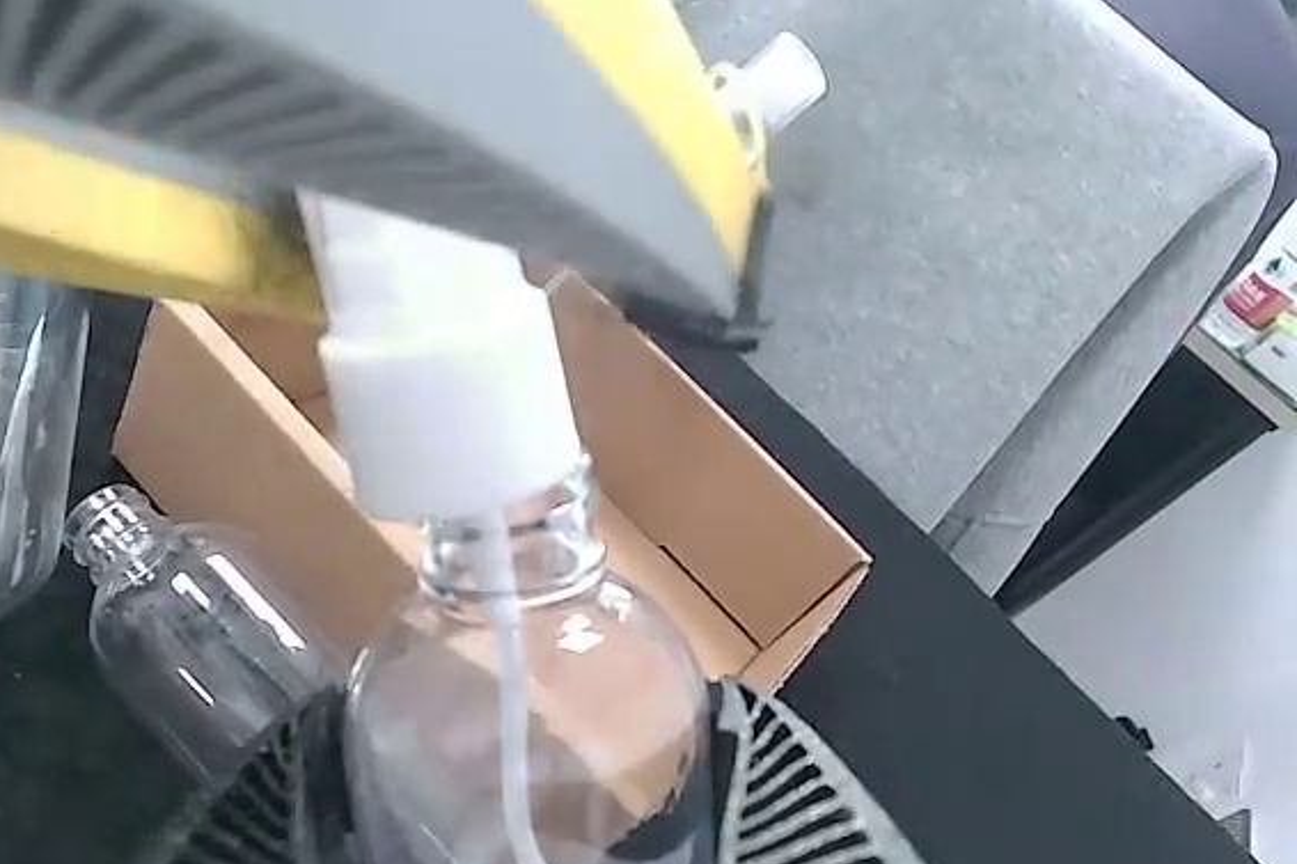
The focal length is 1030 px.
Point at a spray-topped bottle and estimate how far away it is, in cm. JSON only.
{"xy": [525, 739], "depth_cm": 10.7}
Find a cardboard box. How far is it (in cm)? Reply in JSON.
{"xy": [709, 528], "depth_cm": 33.5}
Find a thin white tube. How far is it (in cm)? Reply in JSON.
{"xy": [505, 613], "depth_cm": 10.8}
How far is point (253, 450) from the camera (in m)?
0.227
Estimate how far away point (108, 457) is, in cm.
25.6
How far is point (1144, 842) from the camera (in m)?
0.377
